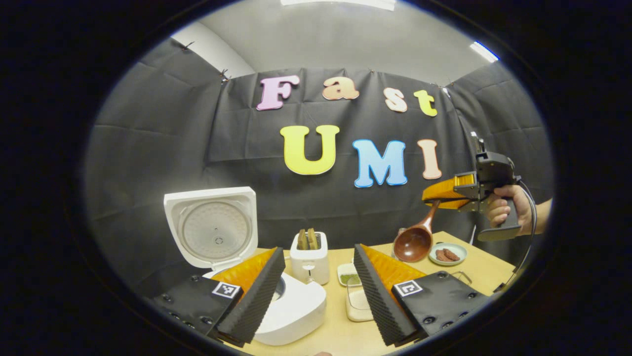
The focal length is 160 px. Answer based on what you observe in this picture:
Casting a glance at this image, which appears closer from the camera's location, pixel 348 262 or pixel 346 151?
pixel 348 262

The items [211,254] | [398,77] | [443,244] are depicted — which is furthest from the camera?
[398,77]

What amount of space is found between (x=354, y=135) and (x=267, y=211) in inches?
28.69

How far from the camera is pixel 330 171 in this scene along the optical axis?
0.894 m

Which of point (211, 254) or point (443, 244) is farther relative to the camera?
point (443, 244)

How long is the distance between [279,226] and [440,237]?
3.307ft

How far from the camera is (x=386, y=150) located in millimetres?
888

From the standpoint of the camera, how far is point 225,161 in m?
0.855

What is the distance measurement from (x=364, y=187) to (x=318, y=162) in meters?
0.312

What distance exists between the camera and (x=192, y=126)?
0.685 meters

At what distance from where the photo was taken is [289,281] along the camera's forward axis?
0.335 m

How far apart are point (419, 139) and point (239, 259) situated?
4.001ft

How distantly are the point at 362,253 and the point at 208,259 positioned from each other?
43.5 centimetres

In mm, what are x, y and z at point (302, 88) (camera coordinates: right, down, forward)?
(-101, -712, 905)

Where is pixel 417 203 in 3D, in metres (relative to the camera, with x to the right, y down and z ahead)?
(0.665, 0.175, 0.876)

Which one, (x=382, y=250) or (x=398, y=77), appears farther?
(x=398, y=77)

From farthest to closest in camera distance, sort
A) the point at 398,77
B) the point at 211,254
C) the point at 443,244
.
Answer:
the point at 398,77
the point at 443,244
the point at 211,254

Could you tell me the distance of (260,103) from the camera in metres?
0.896

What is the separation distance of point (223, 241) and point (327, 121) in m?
0.880

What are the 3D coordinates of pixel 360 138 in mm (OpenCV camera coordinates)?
(264, -292, 900)

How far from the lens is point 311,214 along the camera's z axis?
35.01 inches

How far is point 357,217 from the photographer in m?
0.895

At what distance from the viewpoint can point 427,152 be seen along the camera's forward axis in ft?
2.846
